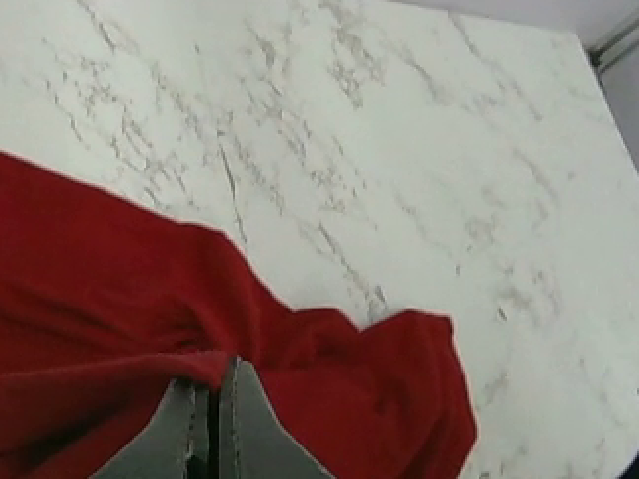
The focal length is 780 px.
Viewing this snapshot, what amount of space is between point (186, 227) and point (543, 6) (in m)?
0.546

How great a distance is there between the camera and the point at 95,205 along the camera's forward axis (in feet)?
1.729

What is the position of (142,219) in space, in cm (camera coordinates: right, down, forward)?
(-12.6, -1.4, 54.2)

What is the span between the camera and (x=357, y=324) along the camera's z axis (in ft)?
1.992

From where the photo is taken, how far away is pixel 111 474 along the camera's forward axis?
8.6 centimetres

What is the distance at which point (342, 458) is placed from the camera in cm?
51.5

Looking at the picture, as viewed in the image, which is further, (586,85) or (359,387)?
(586,85)

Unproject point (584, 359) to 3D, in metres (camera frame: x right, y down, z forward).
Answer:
(0.237, 0.109, 0.723)

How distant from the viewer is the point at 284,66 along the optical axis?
69.4cm

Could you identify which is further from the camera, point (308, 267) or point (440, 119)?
point (440, 119)

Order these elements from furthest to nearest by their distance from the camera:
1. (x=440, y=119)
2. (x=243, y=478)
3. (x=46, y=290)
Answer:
(x=440, y=119), (x=46, y=290), (x=243, y=478)

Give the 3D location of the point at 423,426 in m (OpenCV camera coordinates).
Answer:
(0.074, 0.136, 0.566)

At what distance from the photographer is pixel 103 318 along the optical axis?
18.78 inches

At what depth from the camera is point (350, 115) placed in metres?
0.709

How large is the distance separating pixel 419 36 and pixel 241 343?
0.434m

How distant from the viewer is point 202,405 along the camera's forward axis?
11.4 cm

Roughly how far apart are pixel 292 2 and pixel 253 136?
0.562 ft

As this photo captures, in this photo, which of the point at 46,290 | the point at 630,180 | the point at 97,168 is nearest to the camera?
the point at 46,290

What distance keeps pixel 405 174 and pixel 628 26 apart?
434 millimetres

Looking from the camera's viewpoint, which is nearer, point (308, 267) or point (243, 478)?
point (243, 478)

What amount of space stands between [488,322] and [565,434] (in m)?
0.113

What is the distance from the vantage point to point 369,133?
27.96 inches

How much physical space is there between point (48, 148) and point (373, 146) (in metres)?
0.294
